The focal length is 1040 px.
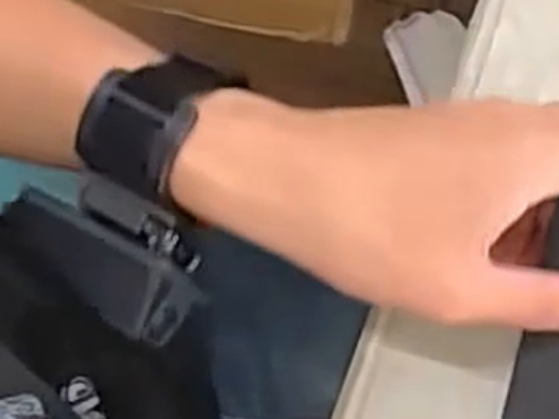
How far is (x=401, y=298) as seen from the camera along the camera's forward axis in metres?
0.343

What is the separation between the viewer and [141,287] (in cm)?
35.6

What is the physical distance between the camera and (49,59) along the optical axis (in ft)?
1.239

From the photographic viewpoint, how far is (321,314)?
22.53 inches

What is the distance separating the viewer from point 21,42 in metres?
0.378

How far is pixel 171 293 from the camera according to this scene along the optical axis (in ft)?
1.188

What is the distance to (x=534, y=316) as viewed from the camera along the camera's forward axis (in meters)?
0.350

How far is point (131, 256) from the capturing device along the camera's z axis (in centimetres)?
35.9
